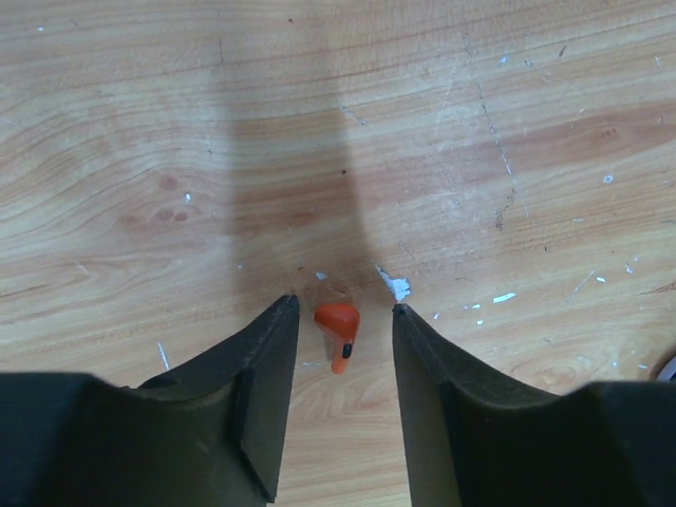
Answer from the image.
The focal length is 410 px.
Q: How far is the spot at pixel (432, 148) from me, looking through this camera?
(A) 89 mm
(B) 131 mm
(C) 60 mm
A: B
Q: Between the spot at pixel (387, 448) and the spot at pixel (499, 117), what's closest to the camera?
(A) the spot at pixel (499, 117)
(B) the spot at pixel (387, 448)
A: A
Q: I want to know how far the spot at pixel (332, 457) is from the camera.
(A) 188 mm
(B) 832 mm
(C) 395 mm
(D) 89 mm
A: A
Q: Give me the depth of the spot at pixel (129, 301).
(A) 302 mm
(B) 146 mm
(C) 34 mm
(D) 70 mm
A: B
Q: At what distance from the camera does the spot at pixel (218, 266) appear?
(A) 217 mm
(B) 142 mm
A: B
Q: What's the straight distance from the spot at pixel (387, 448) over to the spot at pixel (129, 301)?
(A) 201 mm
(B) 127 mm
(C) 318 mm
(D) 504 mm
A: B
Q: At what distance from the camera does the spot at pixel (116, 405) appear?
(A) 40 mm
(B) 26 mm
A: A
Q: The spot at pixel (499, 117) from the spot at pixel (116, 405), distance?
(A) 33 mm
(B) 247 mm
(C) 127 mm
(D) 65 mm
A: C
